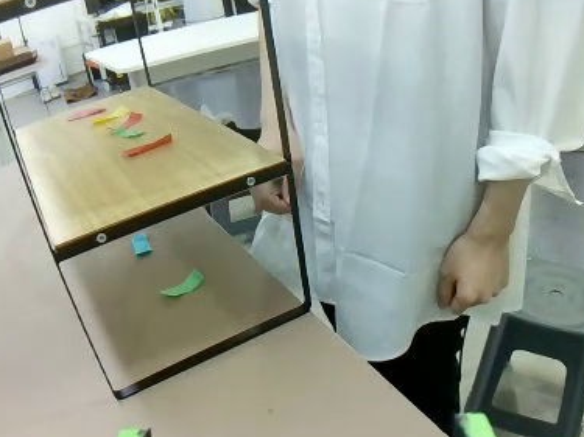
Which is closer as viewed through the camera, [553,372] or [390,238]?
[390,238]

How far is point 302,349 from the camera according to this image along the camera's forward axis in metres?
0.501

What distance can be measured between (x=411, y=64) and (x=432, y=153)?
0.304 feet

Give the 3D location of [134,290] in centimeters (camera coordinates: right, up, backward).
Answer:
(-17.9, -8.0, -61.7)

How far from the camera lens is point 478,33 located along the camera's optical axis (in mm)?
505

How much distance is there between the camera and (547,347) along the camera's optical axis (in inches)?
44.98

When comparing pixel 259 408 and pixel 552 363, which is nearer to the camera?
pixel 259 408

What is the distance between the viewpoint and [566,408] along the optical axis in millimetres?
1140

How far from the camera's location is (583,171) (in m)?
2.488

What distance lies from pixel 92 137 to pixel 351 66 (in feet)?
0.965

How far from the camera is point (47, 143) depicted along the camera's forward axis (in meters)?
0.615

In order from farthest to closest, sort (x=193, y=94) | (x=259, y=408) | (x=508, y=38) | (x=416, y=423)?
(x=193, y=94)
(x=508, y=38)
(x=259, y=408)
(x=416, y=423)

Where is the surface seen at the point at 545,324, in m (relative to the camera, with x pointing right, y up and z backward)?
(0.555, -0.221, -1.121)

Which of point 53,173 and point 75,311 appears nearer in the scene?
point 53,173

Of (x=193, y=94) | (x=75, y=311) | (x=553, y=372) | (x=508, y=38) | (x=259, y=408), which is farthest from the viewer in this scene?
(x=193, y=94)

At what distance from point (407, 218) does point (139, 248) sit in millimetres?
336

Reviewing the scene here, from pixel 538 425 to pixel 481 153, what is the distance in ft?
3.148

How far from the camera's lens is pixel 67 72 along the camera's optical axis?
5306 millimetres

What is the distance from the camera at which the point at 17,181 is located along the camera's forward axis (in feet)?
3.214

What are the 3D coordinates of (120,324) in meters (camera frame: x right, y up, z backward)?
(-0.180, -0.109, -0.563)

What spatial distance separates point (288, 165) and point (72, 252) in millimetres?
191

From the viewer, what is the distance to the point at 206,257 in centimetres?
66.1

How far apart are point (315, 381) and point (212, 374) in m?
0.094
